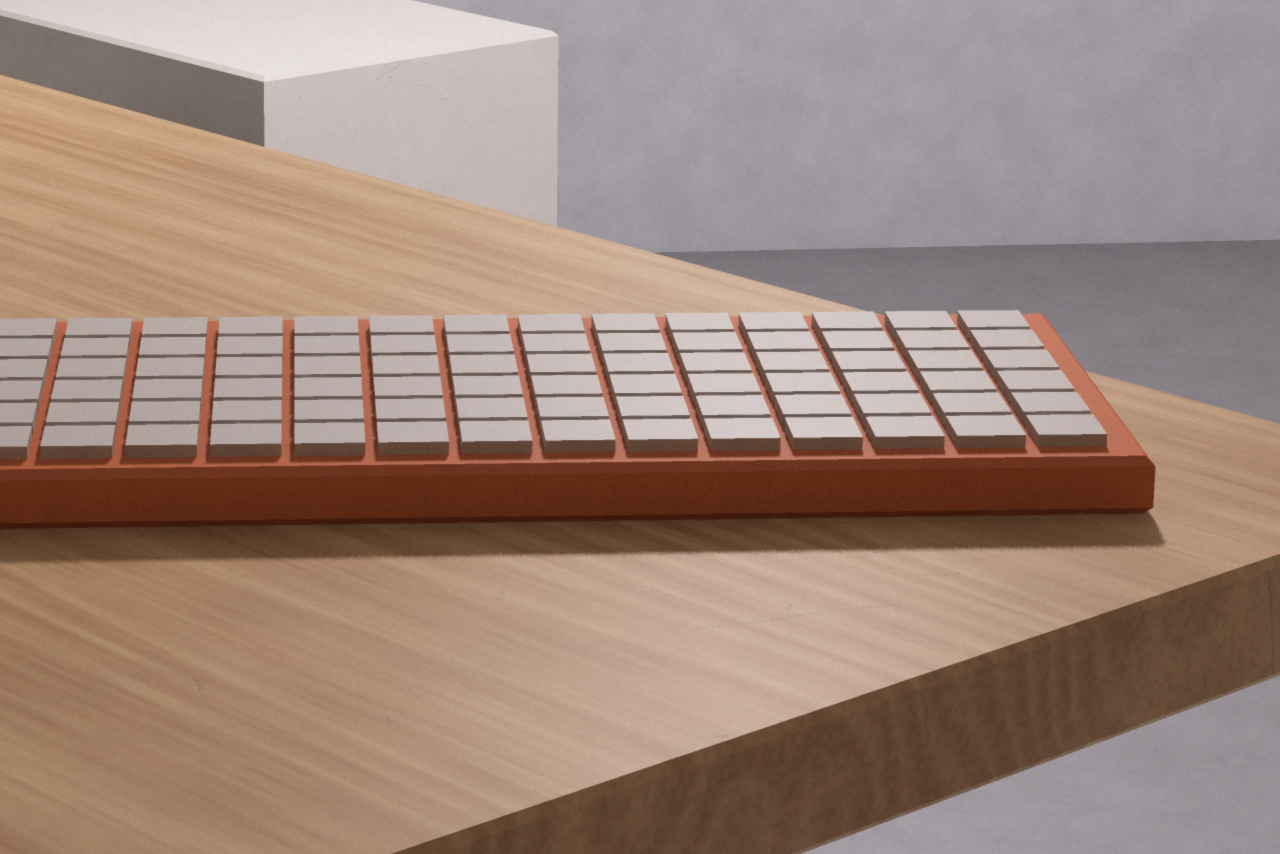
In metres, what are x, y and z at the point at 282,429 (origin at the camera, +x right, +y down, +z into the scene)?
(-0.083, 0.001, 0.866)

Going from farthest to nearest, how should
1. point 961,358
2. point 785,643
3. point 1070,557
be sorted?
point 961,358, point 1070,557, point 785,643

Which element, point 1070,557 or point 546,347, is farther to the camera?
point 546,347

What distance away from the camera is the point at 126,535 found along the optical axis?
0.83 m

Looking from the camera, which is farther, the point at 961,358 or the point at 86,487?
the point at 961,358

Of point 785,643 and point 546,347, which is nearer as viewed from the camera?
point 785,643

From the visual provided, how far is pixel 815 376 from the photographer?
2.969 feet

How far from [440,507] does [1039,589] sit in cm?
13.7

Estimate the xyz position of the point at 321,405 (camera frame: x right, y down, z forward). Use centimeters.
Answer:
(-7.5, -0.5, 87.5)

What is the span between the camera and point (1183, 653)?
814 millimetres

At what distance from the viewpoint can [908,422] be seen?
0.87 meters

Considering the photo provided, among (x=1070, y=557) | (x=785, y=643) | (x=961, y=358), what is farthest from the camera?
(x=961, y=358)

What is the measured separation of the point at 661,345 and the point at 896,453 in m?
0.10

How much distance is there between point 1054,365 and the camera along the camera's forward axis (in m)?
0.92

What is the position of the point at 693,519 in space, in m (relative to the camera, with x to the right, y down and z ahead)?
(0.012, 0.021, 0.851)

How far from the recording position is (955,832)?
8.756 ft

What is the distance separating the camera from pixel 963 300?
4.11 metres

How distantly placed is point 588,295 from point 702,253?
3255 mm

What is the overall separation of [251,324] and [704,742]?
26.5cm

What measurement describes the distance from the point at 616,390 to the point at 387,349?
0.216 feet

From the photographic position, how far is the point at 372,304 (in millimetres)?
1030

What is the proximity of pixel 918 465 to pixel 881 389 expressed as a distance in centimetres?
4.8

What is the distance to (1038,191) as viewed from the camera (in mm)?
4340
